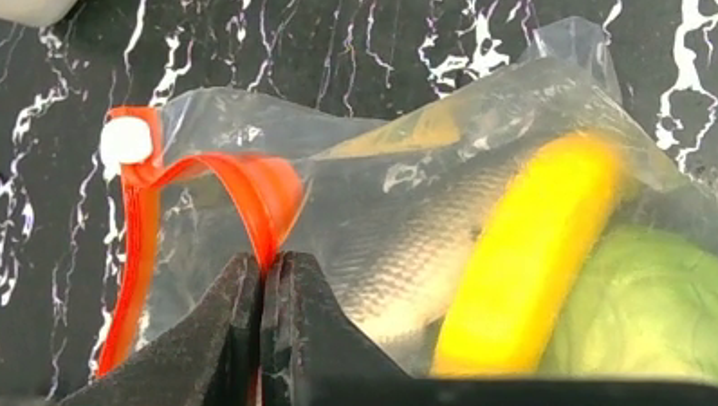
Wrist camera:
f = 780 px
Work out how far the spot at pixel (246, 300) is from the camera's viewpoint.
~12.2 cm.
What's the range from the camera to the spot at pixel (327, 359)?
~9.4 cm.
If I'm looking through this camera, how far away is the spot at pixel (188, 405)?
~7.8 cm.
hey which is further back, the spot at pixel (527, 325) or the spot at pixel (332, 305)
The spot at pixel (527, 325).
